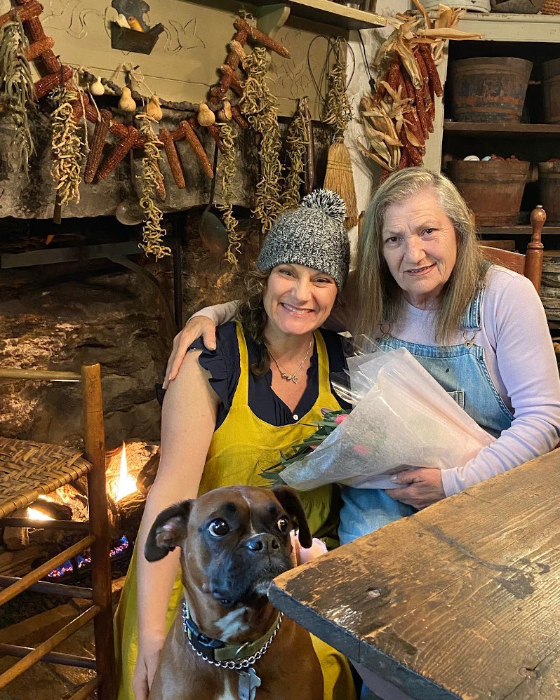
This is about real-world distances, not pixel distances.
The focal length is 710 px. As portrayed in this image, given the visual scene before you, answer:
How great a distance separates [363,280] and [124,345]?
45.8 inches

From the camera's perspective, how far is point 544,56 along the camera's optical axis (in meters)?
3.30

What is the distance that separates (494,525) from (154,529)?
1.80 ft

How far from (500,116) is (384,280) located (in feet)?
5.64

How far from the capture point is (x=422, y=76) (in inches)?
112

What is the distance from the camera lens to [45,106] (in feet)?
6.36

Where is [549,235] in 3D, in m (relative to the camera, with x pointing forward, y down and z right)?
(3.32, -0.55, 1.29)

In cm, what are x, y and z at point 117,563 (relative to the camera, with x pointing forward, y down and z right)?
(248, 73, -56)

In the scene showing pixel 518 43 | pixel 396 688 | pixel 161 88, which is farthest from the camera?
pixel 518 43

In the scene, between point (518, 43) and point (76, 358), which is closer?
point (76, 358)

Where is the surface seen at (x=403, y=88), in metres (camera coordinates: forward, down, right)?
(2.84, -1.06, 0.50)

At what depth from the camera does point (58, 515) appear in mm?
2298

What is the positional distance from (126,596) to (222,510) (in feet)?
2.31

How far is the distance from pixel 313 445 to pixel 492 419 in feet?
1.52

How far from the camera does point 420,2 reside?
118 inches

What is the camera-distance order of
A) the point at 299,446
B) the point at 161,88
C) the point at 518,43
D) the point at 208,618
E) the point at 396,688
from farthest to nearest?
the point at 518,43 > the point at 161,88 > the point at 299,446 > the point at 208,618 > the point at 396,688

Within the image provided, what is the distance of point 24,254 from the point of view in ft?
7.62

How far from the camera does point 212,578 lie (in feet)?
3.57

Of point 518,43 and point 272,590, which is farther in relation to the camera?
point 518,43

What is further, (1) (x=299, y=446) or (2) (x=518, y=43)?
(2) (x=518, y=43)

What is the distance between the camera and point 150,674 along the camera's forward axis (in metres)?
1.34

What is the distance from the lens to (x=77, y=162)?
1949 millimetres

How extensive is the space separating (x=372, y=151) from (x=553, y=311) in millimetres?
1121
